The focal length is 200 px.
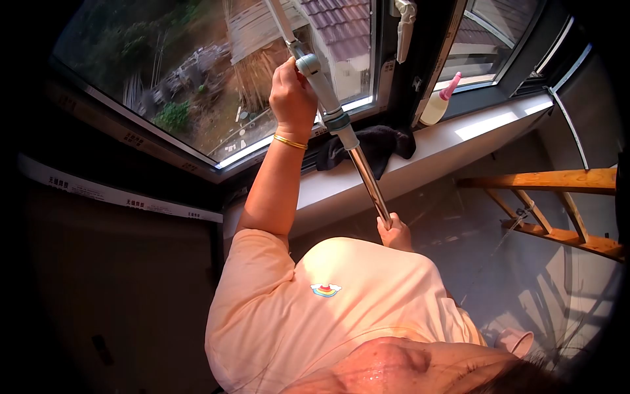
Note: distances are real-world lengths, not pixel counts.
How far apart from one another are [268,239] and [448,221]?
194.3cm

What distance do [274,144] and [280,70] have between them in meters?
0.127

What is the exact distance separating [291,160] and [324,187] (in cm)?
26.4

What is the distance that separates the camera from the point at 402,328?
0.175 metres

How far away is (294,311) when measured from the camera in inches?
7.81

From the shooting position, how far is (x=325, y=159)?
1.810ft

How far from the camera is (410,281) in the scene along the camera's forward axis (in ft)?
0.838

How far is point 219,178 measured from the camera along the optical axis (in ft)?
1.746

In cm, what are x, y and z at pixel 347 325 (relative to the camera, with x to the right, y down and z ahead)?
(2.6, 13.4, 18.2)

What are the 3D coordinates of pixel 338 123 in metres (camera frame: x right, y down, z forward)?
(0.026, -0.120, 0.310)

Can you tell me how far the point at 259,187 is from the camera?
1.110ft

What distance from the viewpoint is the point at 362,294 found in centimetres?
22.7

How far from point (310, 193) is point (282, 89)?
0.363 metres

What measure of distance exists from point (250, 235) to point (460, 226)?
2005 mm

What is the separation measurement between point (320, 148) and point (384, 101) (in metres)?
0.221

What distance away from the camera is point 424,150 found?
55.7 cm

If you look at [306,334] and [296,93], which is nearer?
[306,334]

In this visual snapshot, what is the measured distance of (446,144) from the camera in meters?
0.553

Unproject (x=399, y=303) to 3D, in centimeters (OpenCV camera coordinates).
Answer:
(9.7, 13.2, 21.5)
